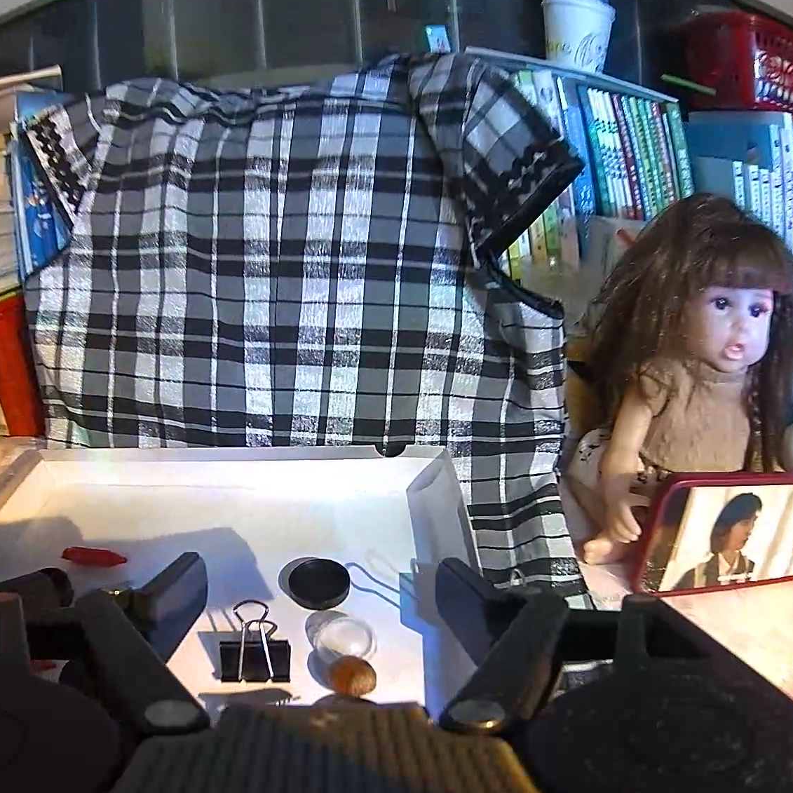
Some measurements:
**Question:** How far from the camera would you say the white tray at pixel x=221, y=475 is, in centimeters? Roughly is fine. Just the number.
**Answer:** 35

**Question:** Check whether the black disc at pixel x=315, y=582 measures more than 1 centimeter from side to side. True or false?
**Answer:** true

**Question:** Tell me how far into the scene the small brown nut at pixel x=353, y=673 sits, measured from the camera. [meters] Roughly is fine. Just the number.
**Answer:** 0.22

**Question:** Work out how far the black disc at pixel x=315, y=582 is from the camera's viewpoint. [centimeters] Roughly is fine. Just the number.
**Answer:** 28

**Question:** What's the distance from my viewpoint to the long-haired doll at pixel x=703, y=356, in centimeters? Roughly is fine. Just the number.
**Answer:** 26

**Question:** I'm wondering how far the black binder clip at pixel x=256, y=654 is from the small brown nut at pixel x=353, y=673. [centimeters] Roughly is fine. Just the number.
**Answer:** 5

